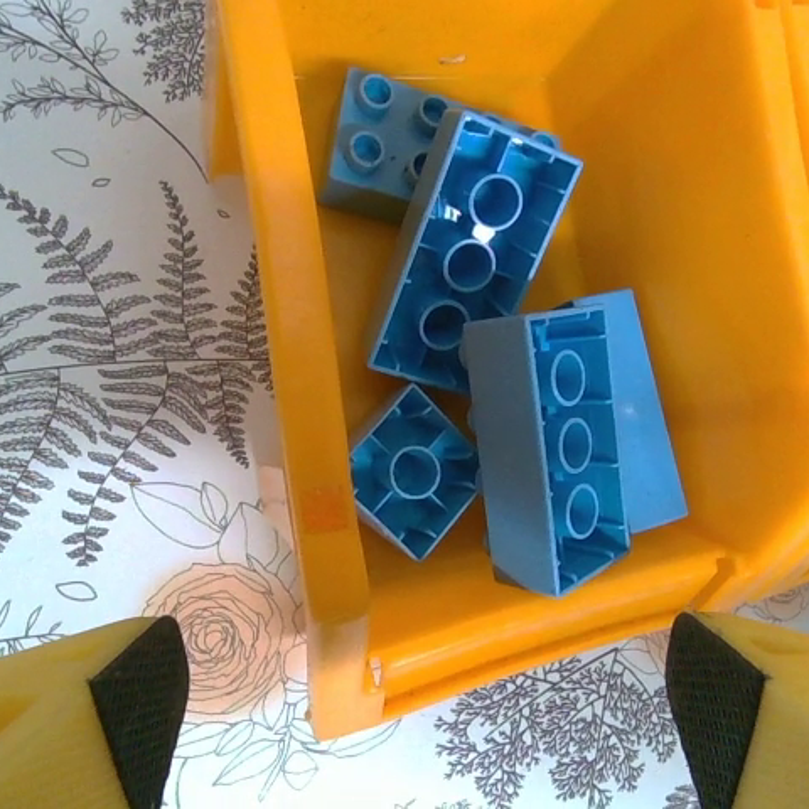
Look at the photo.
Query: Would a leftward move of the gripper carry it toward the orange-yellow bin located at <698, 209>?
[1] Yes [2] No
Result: 2
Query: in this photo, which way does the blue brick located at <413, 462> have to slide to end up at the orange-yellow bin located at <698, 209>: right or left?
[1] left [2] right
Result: 2
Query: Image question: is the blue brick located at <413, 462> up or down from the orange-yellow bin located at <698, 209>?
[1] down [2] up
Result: 1
